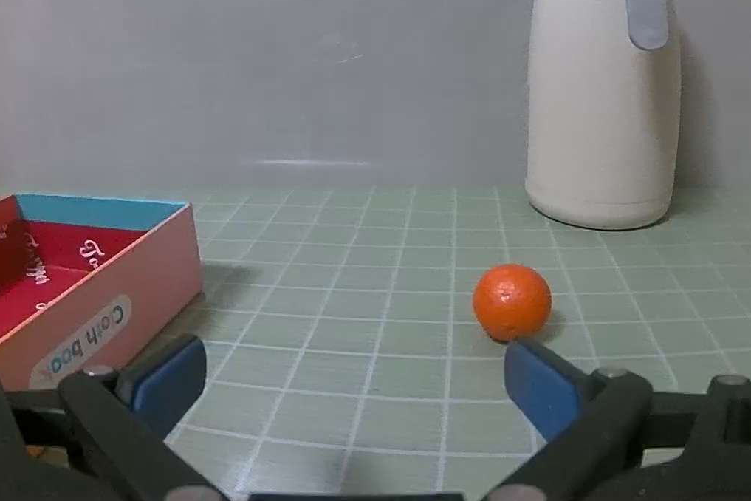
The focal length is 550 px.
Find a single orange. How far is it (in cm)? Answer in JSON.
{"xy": [512, 300], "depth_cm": 26.5}
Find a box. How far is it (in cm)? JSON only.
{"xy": [104, 302], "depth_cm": 24.9}
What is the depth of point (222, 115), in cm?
59.4
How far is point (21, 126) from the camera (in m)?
0.661
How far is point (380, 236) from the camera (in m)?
0.428
